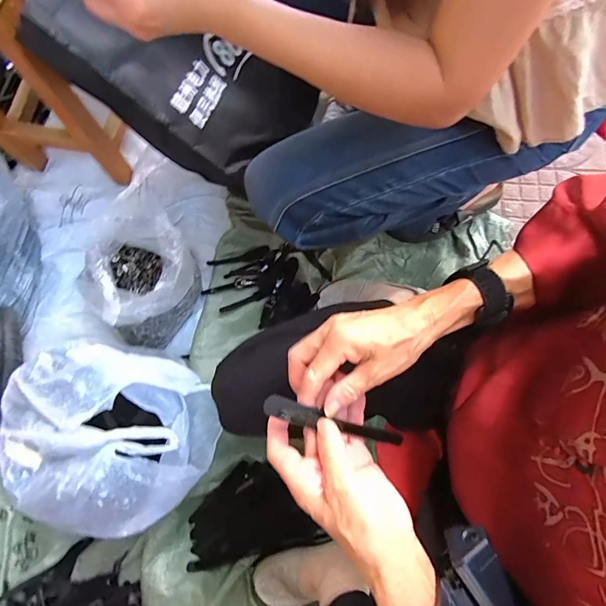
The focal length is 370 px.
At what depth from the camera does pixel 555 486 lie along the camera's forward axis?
26.6 cm

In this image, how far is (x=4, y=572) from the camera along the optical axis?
0.62 meters

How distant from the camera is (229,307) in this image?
698 millimetres

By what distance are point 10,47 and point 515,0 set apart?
1.898ft

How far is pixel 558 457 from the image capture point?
26.2 cm

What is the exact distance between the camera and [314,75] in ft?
1.13

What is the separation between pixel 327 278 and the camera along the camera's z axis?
749 millimetres

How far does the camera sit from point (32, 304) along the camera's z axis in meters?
0.73

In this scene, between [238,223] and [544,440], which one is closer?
[544,440]

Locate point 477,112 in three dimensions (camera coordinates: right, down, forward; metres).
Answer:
(0.201, -0.220, 0.432)

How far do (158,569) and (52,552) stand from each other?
0.610ft

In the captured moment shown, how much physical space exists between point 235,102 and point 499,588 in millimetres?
695

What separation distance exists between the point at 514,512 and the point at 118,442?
50.0 centimetres

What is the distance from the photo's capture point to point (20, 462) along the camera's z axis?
545 mm

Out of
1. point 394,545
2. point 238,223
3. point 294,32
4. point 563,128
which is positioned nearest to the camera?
point 394,545

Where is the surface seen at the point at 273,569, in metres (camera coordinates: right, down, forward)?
(-0.046, 0.419, 0.589)

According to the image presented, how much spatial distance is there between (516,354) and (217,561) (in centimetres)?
55.5

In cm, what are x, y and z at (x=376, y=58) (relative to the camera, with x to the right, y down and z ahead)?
(6.3, -20.9, 32.0)

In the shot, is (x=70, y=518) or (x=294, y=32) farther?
(x=70, y=518)

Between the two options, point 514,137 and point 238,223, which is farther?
point 238,223

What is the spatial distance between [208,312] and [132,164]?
16.01 inches

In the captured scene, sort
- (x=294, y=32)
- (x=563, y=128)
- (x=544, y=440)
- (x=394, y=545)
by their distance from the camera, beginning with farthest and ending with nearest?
(x=563, y=128)
(x=294, y=32)
(x=544, y=440)
(x=394, y=545)

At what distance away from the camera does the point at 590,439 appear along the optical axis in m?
0.24
